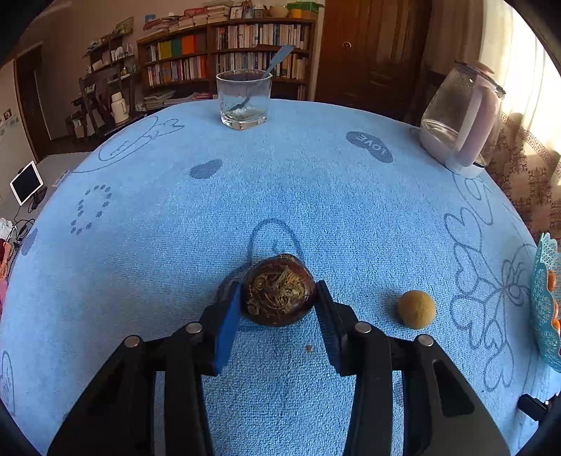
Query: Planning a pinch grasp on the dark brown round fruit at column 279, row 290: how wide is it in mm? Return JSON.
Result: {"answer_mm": 38}
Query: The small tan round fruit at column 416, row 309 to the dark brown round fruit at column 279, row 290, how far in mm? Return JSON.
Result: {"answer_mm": 88}
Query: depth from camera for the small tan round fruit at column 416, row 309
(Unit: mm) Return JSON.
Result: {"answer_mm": 108}
